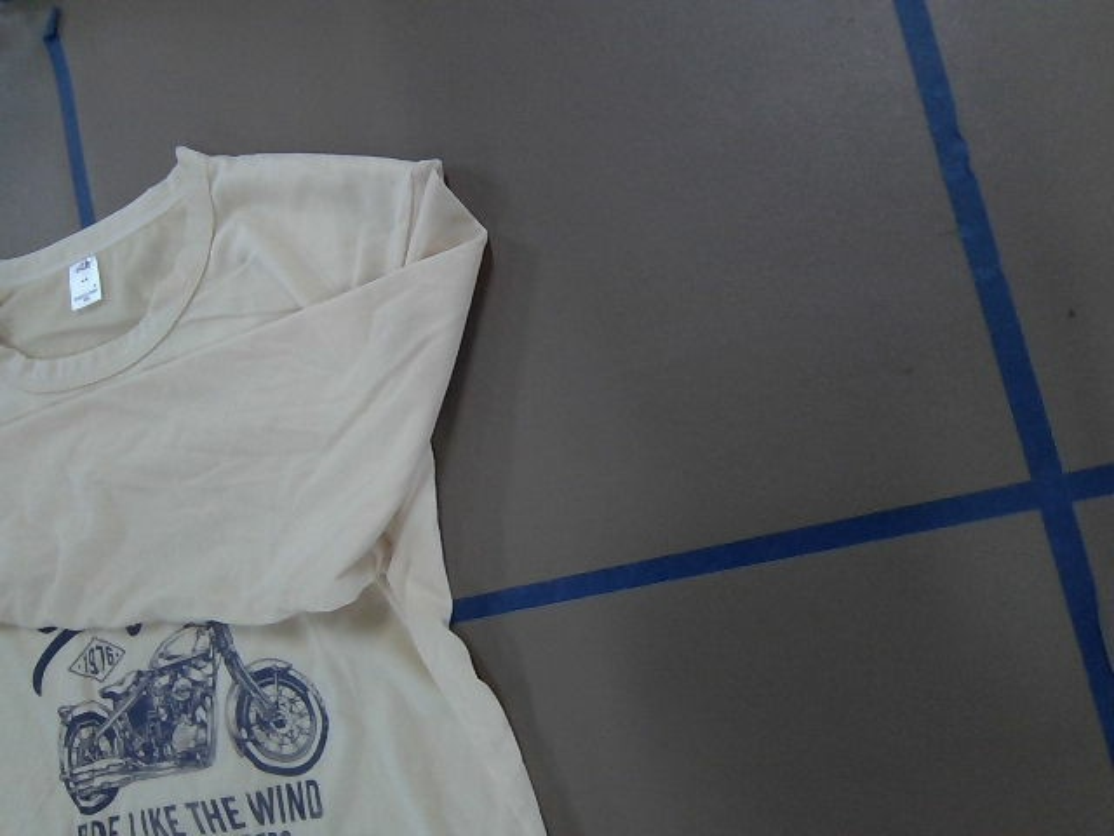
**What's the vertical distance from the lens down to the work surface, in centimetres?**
31.6

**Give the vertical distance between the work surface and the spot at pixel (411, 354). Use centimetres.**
1.5

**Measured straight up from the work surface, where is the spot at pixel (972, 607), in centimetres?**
0.0

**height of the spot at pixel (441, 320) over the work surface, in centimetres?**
1.6

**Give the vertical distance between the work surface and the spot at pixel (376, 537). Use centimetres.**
2.5

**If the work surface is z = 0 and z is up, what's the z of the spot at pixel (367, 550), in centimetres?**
1.9

